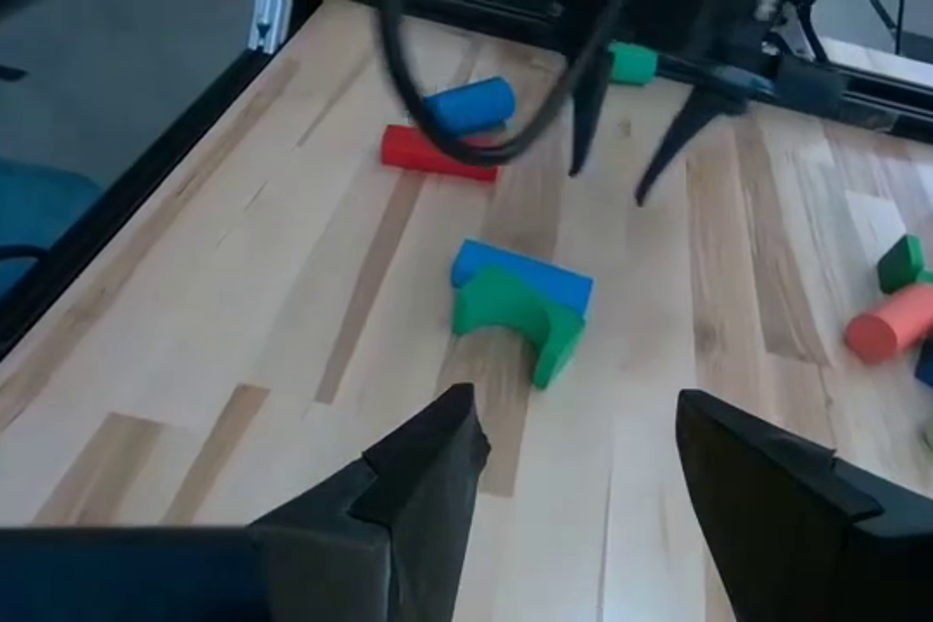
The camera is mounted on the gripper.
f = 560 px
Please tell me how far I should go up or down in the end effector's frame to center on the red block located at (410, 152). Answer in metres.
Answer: Up: 0.025 metres.
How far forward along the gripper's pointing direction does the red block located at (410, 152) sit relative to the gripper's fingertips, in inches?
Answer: 10.9 inches.
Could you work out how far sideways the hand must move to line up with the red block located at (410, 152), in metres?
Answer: Left: 0.089 metres.
